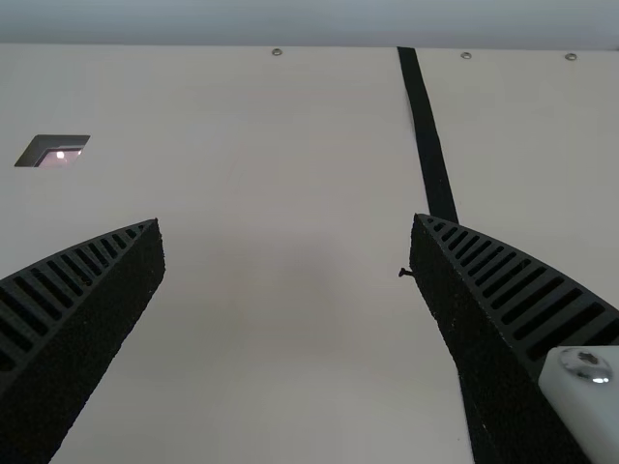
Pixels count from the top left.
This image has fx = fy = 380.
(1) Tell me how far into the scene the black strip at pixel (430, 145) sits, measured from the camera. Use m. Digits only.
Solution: 0.408
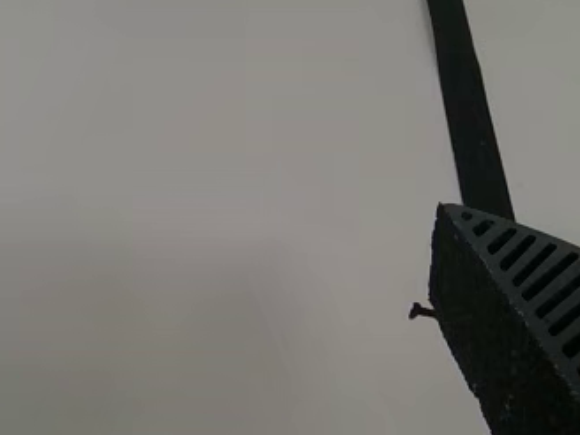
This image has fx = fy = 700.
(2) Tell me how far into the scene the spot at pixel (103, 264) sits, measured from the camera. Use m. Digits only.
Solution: 0.324
